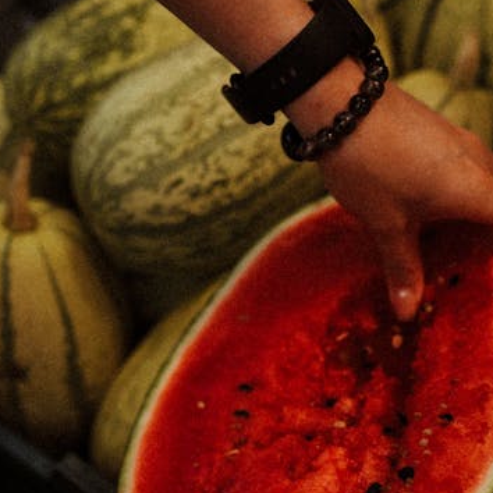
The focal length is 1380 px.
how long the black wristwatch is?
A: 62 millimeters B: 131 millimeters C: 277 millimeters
A: 62 millimeters

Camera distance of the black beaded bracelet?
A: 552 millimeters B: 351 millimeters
A: 552 millimeters

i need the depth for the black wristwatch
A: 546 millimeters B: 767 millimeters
A: 546 millimeters

